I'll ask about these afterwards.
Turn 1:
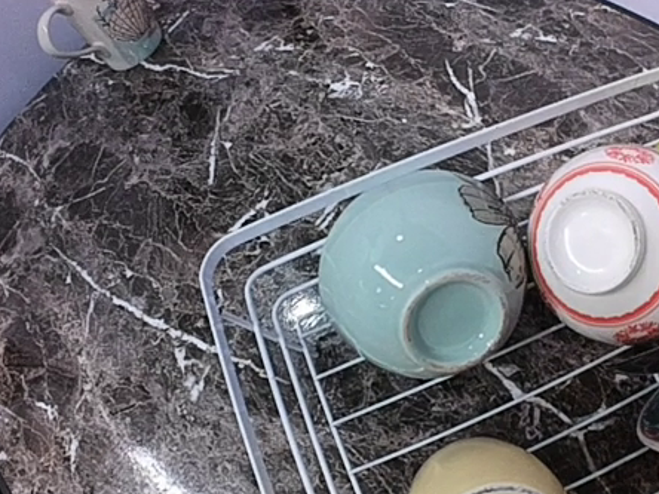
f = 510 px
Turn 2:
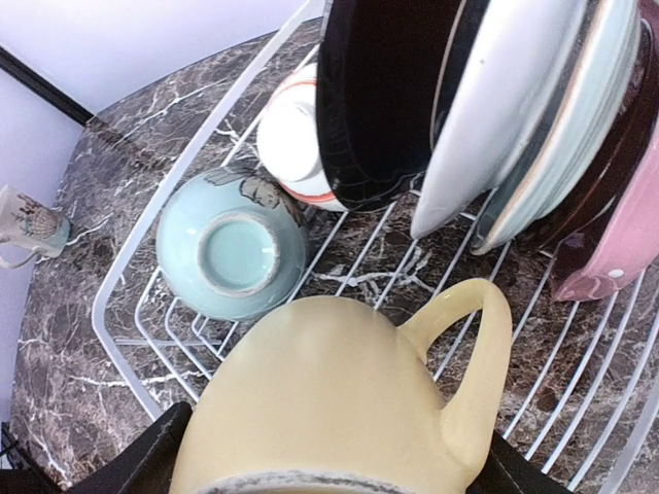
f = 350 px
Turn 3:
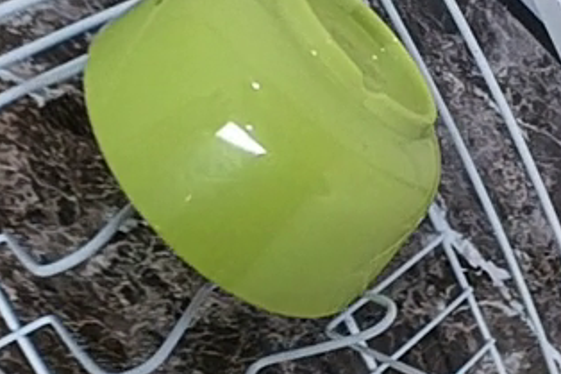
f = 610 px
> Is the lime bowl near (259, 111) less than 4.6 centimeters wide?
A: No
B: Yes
A
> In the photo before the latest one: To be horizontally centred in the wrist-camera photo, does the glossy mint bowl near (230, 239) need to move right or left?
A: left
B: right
B
